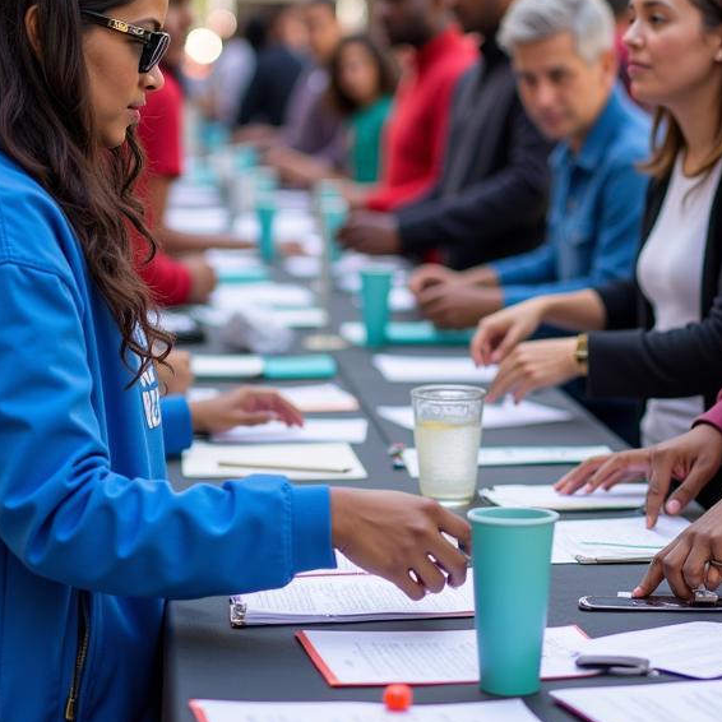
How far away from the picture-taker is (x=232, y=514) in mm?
2006

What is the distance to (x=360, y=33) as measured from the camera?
9.74 meters

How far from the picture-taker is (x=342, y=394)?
403 centimetres

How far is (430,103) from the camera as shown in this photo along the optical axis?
7167mm

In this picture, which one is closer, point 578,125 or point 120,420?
point 120,420

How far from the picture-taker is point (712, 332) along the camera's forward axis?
11.2 feet

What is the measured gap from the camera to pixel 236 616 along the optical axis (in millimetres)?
2294

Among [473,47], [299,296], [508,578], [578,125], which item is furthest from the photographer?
[473,47]

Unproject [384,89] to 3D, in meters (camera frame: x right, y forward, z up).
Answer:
(0.13, 9.47, 1.50)

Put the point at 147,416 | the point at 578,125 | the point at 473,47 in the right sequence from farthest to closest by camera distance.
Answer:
the point at 473,47 > the point at 578,125 > the point at 147,416

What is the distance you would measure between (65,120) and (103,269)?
19cm

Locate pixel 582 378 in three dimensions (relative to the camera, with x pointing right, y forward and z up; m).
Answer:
(0.59, 4.56, -0.05)

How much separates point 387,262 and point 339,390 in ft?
9.15

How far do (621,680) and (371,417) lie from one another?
5.84ft

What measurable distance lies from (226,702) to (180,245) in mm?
4709

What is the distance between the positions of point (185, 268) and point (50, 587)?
327cm

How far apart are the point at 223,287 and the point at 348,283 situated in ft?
1.48

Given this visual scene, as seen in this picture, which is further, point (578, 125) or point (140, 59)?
point (578, 125)

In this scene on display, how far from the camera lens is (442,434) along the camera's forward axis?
2.92 metres

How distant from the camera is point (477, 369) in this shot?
422cm

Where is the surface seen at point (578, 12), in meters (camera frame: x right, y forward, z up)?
(0.60, 4.72, 0.97)

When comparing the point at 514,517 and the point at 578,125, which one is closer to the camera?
the point at 514,517

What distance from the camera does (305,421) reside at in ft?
12.2
